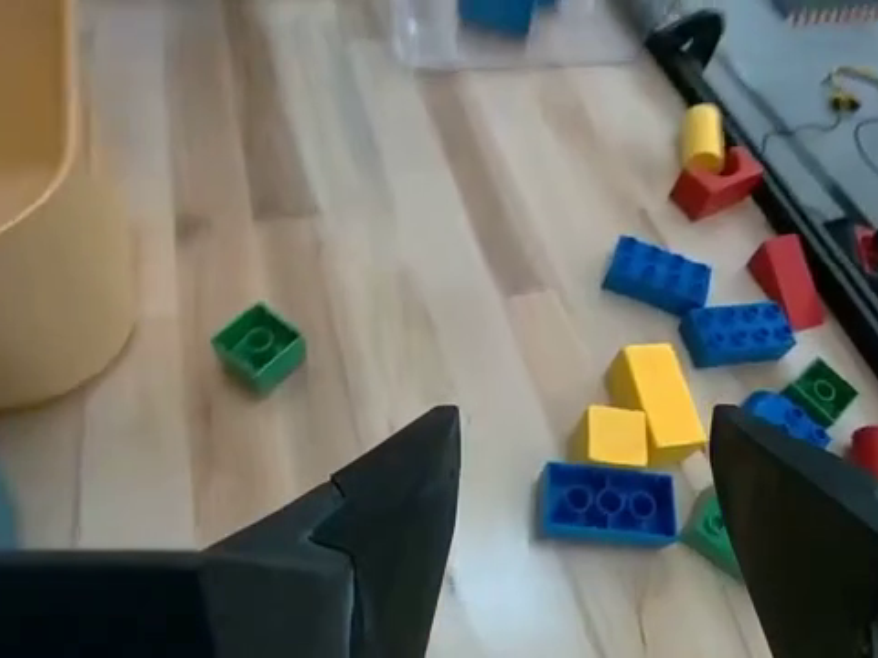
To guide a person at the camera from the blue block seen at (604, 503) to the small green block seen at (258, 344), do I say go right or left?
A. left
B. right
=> A.
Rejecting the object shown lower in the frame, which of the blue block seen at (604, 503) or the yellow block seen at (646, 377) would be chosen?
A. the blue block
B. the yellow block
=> B.
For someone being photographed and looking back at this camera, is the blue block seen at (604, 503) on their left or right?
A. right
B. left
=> B.
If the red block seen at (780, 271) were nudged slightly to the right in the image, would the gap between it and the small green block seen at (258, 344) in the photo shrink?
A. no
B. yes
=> A.
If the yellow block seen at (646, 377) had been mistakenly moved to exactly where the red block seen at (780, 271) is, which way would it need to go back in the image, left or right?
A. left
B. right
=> A.
